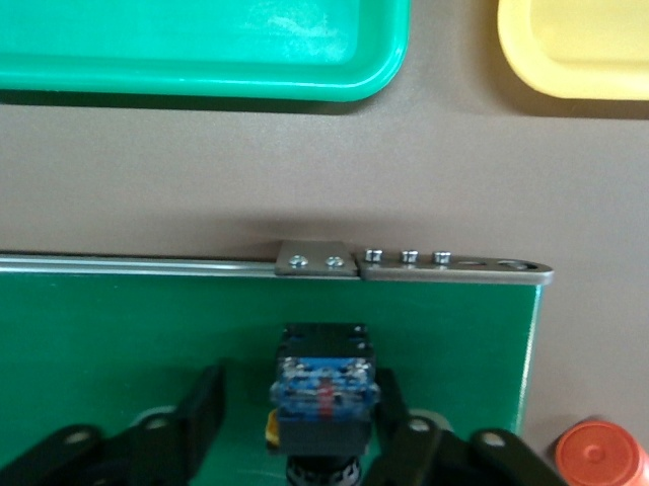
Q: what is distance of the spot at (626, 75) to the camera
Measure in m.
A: The spot at (626, 75) is at a depth of 0.185 metres.
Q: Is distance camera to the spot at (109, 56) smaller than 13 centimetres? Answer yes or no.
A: No.
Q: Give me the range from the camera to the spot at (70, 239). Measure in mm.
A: Measured from the camera, the spot at (70, 239) is 219 millimetres away.
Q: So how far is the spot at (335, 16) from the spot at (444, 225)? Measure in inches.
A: A string stretched from the spot at (335, 16) to the spot at (444, 225) would measure 4.9 inches.
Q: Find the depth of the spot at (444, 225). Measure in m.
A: The spot at (444, 225) sits 0.221 metres from the camera.
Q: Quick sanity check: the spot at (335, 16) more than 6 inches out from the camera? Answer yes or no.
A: Yes.
